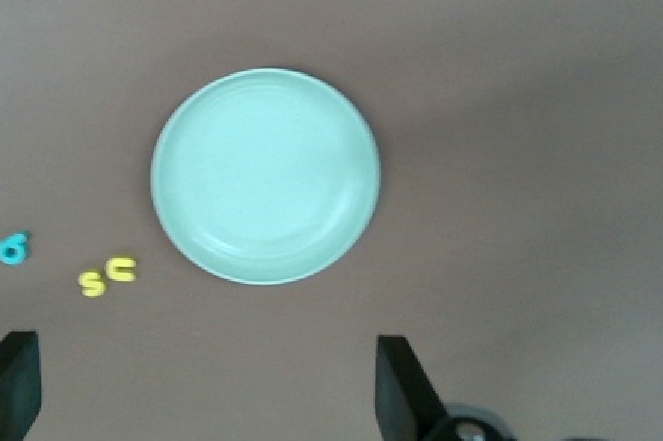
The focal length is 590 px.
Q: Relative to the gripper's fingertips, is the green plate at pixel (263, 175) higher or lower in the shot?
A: In the shot, the green plate at pixel (263, 175) appears higher than the gripper's fingertips.
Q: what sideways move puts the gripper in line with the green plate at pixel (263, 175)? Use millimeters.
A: Something like 25 millimeters right.
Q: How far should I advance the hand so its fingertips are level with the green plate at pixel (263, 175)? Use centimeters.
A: About 37.2 centimeters, forward only.
